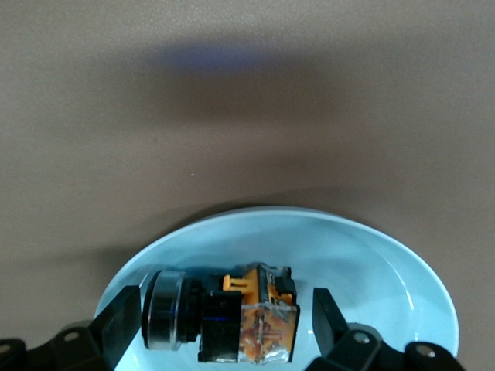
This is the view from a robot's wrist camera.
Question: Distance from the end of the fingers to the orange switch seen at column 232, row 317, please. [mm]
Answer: 36

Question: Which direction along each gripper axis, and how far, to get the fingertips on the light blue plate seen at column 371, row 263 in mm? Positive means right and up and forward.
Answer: 72, 23, -13

